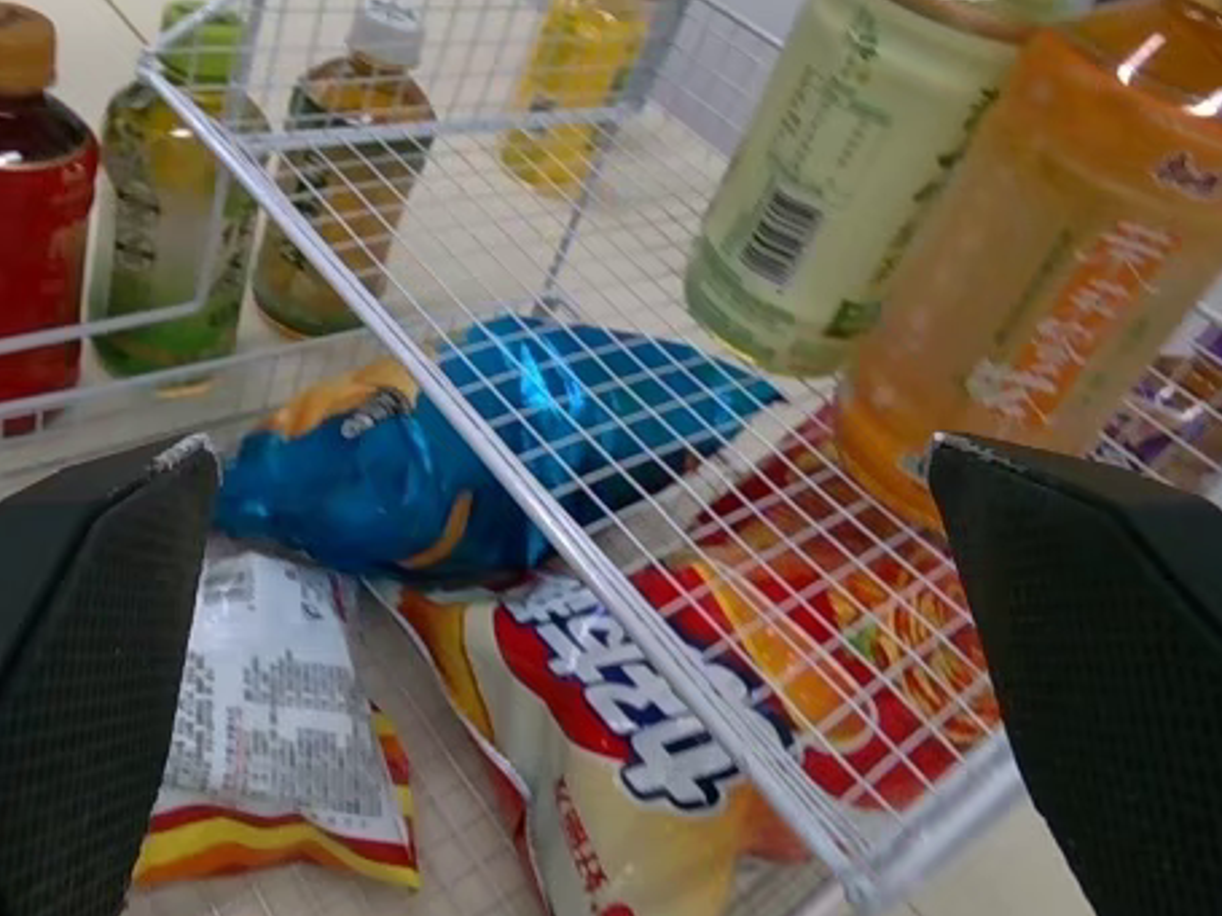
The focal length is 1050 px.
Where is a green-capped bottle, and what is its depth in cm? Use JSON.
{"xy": [919, 14], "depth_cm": 25.9}
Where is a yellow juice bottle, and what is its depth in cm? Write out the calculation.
Location: (1142, 149)
Edges: (995, 109), (1216, 280)
Span in the image = √((1216 - 995)² + (280 - 109)²) = 279 px
True span ≈ 6.3 cm
Depth = focal length · true span / span in the image = 1050 · 6.3 / 279 = 23.7 cm
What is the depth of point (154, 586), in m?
0.083
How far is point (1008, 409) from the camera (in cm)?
26.5
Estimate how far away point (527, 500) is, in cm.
21.8
